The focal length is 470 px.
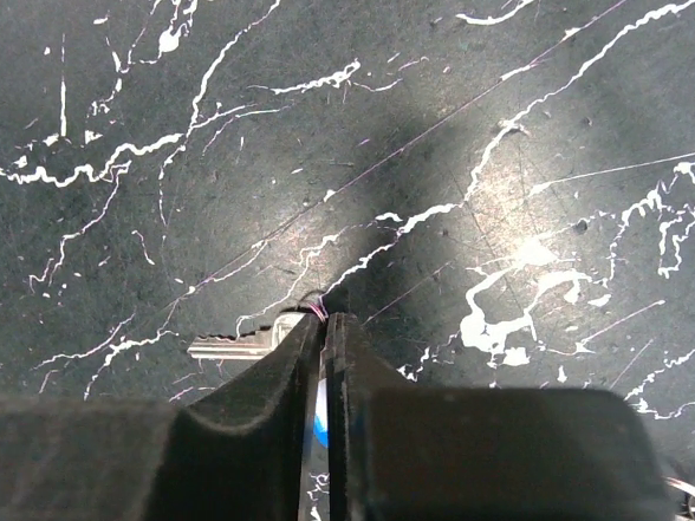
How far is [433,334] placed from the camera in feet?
0.498

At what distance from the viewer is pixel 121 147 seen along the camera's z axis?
6.13 inches

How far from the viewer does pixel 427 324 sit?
0.497 feet

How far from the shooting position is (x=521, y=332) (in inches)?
5.78

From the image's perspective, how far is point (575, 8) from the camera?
126mm

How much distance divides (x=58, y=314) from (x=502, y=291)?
16.1 centimetres

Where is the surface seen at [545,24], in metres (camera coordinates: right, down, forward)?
(0.055, -0.065, 0.128)

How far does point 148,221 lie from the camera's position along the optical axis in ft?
0.524

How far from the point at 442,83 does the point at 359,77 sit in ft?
0.080

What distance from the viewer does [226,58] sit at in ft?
0.472

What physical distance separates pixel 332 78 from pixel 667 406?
0.480ft

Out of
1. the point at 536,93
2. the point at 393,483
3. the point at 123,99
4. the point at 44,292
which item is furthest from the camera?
the point at 44,292

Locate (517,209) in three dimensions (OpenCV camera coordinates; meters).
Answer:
(0.051, -0.015, 0.139)

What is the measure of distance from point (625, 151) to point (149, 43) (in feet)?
0.483

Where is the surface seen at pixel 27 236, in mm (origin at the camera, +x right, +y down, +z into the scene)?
(-117, -9, 169)

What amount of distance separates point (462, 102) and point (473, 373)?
86 millimetres

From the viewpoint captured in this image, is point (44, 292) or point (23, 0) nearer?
point (23, 0)

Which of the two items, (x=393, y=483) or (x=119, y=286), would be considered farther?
(x=119, y=286)

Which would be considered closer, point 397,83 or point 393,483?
point 393,483

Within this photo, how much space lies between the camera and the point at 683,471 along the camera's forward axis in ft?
0.485

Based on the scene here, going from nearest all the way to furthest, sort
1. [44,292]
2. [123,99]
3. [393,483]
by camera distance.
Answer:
[393,483] → [123,99] → [44,292]

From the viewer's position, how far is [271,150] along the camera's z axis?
0.148 meters

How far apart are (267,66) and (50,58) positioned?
75mm
